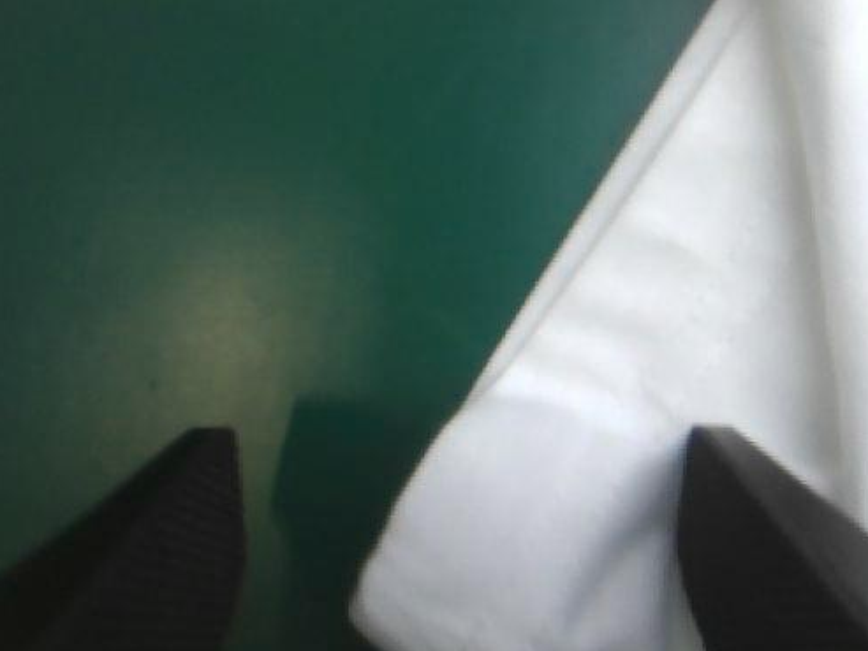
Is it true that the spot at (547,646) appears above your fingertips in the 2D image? No.
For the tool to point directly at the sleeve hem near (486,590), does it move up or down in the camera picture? Down.
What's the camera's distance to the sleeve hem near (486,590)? About 12.5 centimeters.
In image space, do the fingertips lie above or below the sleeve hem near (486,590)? Above.
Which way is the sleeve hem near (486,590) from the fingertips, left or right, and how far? Right 0.2 centimeters.
